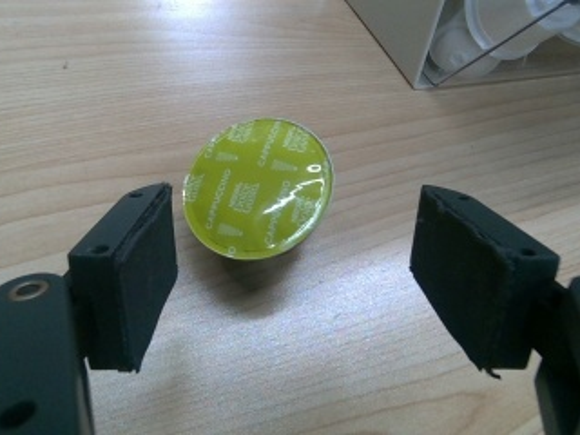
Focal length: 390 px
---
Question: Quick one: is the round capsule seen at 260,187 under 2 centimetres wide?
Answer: no

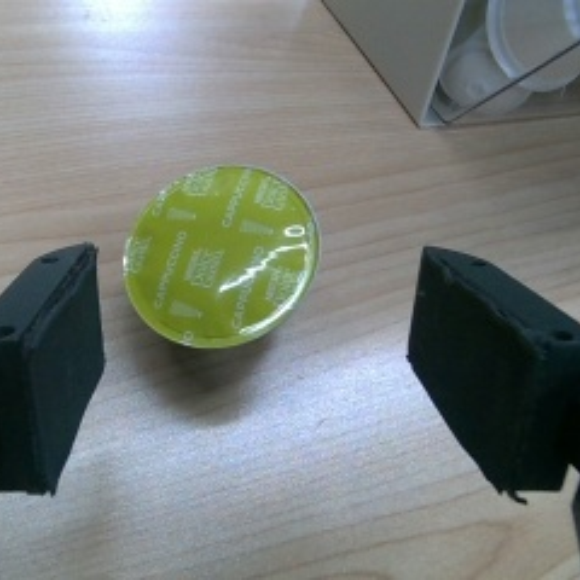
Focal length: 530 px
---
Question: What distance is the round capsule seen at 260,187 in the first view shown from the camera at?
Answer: 12.7 centimetres

